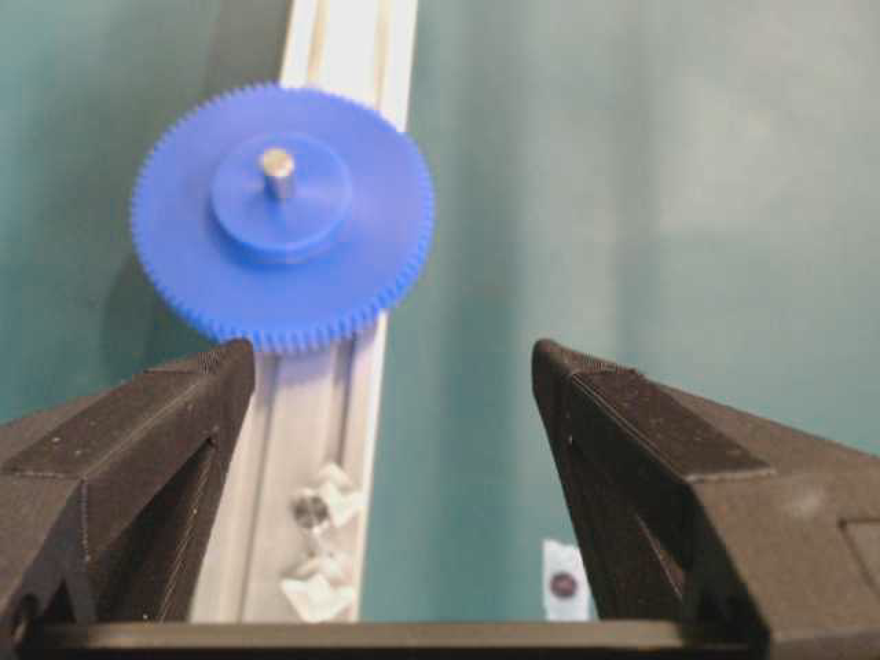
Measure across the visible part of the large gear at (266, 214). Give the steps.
True size ~ 12.4 cm
Edges: (137, 183), (427, 254)
Size in pixels = sqrt((427 - 137)**2 + (254 - 183)**2) = 299 px
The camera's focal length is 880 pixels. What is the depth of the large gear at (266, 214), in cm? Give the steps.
Depth = focal length * true size / size in pixels = 880 * 12.4 / 299 = 36.5 cm
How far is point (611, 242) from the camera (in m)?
0.416
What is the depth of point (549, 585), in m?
0.344
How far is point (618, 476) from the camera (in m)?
0.117
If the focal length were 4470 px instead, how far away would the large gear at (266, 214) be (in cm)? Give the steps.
Depth = focal length * true size / size in pixels = 4470 * 12.4 / 299 = 185.4 cm
